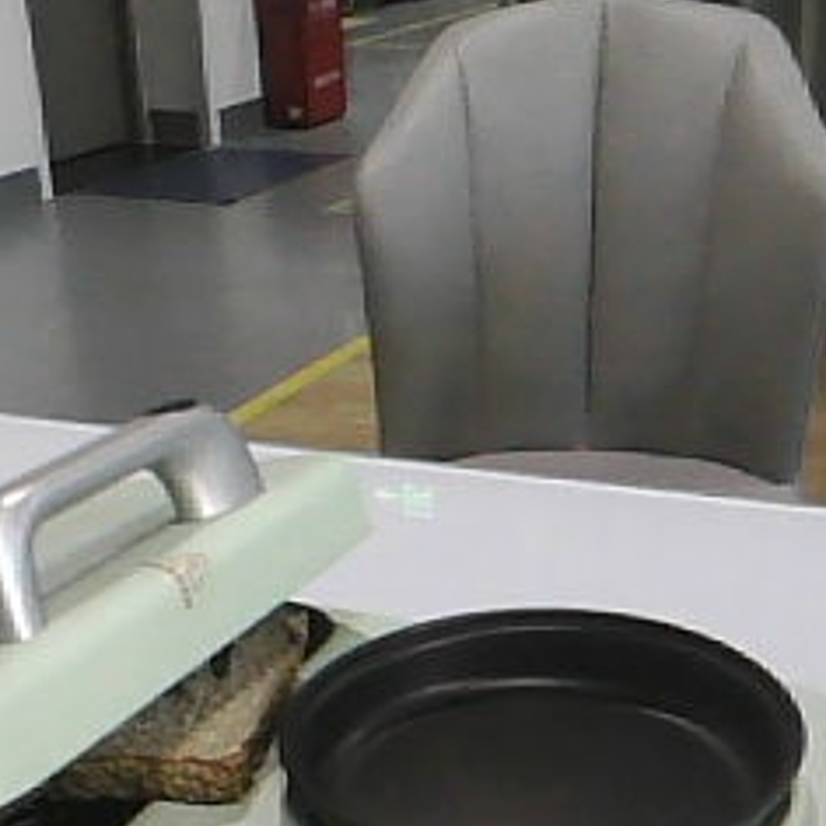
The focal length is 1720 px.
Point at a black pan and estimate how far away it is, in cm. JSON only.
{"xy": [586, 761], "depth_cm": 56.3}
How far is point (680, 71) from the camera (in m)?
1.736
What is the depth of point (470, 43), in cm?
176.1
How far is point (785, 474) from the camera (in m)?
1.752
